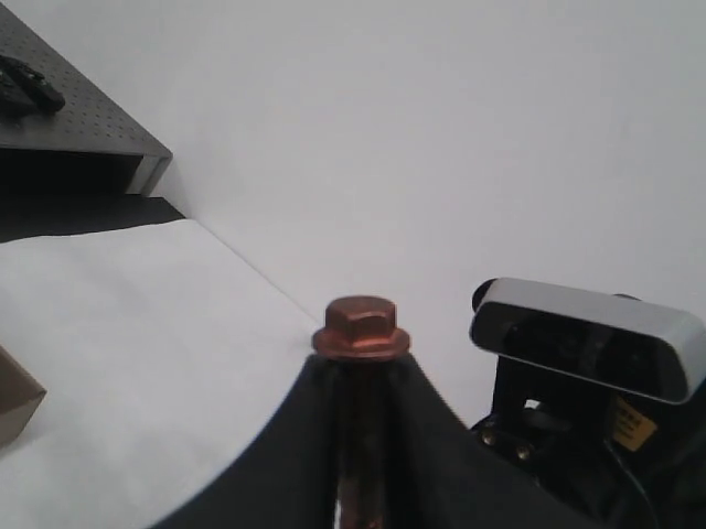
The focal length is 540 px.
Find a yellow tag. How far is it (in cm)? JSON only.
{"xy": [631, 419], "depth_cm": 22.8}
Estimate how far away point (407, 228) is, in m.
0.714
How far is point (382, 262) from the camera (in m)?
0.735
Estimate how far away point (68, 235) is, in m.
0.619
